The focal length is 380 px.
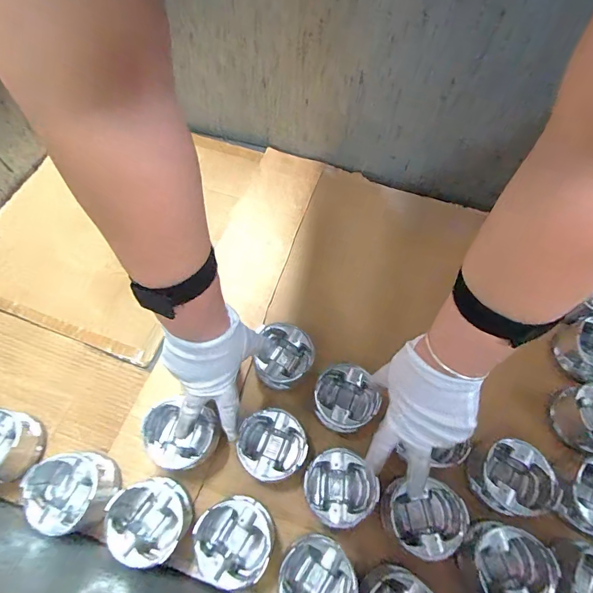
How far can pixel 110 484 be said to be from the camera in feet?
1.544

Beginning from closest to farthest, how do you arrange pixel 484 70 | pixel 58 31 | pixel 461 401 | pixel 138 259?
pixel 58 31 → pixel 138 259 → pixel 461 401 → pixel 484 70

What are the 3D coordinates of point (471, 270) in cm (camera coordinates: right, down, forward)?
(13.4, -2.0, 28.9)

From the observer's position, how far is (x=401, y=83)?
0.572m

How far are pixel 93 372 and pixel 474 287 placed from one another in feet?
1.747

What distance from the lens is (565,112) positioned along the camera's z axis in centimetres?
21.8

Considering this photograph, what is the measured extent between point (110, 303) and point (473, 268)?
0.546m

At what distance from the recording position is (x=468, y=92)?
546 mm

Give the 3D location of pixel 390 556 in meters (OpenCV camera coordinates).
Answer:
(0.119, 0.328, 0.478)

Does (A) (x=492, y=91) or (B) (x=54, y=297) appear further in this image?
(B) (x=54, y=297)

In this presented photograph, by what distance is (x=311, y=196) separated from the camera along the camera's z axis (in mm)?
707

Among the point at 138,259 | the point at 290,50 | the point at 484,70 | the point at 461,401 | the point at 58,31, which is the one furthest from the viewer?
the point at 290,50

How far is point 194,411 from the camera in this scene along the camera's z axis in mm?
429

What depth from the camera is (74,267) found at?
0.650 meters

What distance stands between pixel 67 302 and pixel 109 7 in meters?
0.531

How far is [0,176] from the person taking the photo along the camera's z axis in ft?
2.331

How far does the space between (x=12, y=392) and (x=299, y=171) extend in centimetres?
59.8

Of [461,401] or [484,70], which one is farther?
[484,70]

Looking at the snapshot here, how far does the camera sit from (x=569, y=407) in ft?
1.661

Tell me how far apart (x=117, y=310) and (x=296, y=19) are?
1.678 feet

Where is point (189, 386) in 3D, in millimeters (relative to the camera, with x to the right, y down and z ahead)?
(-116, 99, 412)

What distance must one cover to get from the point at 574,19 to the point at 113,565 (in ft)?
2.688

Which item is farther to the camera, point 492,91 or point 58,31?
point 492,91
